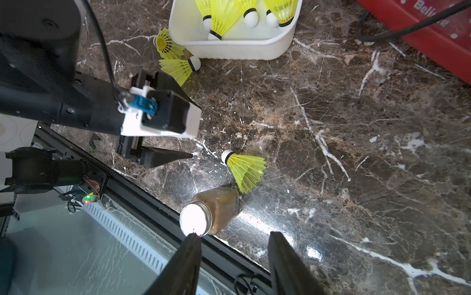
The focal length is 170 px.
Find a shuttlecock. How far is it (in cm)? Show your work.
Pixel: (247, 166)
Endpoints: (232, 173), (259, 157)
Size in the image = √((259 − 232)² + (173 − 157)²) = 31 px
Real size ≈ 5.2 cm
Distance = focal length × real size ÷ size in the image = 170 × 5.2 ÷ 31 = 28.5 cm
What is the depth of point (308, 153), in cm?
28.0
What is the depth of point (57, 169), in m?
0.401
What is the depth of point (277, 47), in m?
0.274
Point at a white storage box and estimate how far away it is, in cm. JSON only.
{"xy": [264, 42], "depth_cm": 25.5}
